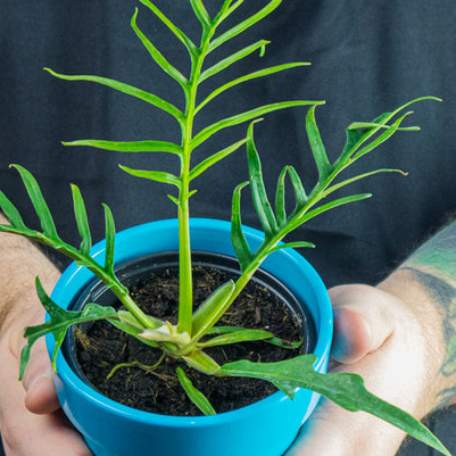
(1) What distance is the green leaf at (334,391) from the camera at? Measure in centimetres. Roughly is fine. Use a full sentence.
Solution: The green leaf at (334,391) lies at roughly 45 centimeters from the camera.
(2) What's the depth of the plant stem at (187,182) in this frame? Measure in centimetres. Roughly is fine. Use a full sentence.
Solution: The photo places the plant stem at (187,182) at a depth of 50 centimeters.
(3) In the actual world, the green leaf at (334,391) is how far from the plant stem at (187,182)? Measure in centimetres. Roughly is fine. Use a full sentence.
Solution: The 3D distance between the green leaf at (334,391) and the plant stem at (187,182) comes to 13 centimeters.
